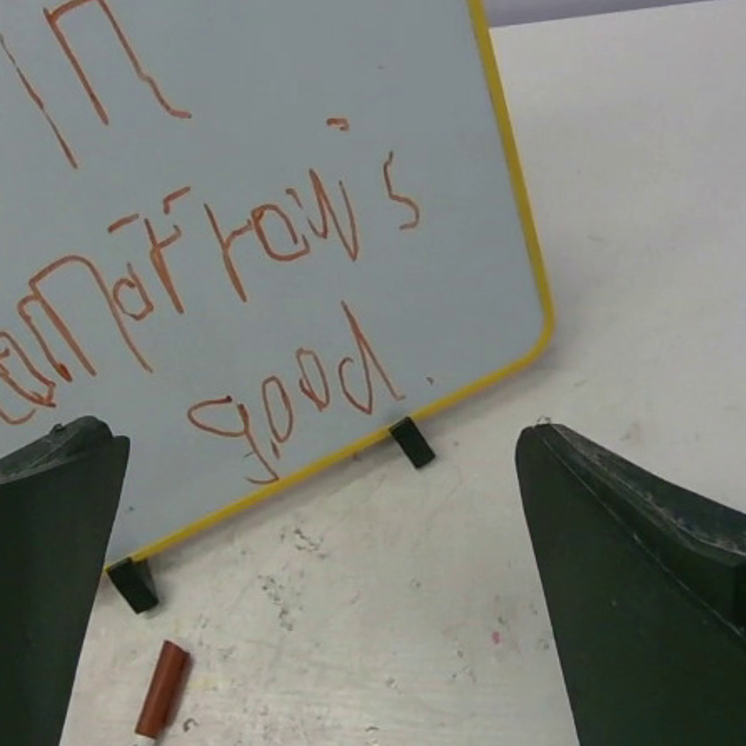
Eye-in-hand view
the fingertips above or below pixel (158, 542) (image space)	above
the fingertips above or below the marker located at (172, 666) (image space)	above
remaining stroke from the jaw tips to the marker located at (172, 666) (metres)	0.02
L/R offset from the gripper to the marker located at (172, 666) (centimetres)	7 left
